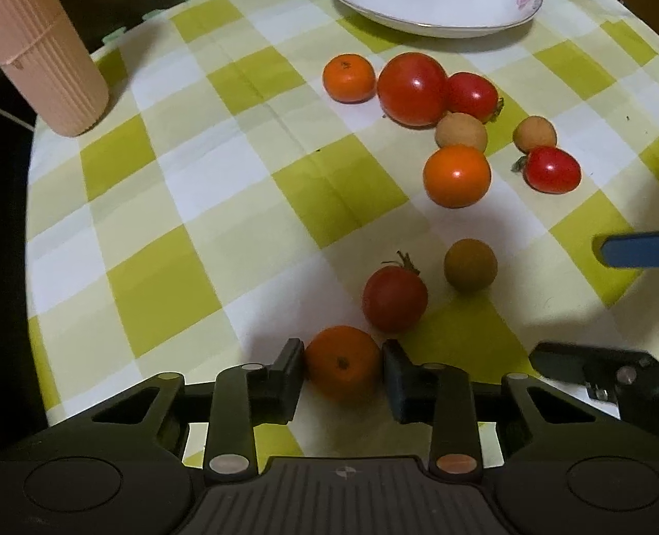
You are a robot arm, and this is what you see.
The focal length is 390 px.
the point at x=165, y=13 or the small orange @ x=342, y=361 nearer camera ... the small orange @ x=342, y=361
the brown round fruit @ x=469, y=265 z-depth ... 16 centimeters
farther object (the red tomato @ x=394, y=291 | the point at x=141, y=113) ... the point at x=141, y=113
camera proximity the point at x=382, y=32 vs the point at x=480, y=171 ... the point at x=480, y=171
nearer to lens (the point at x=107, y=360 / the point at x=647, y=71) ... the point at x=107, y=360
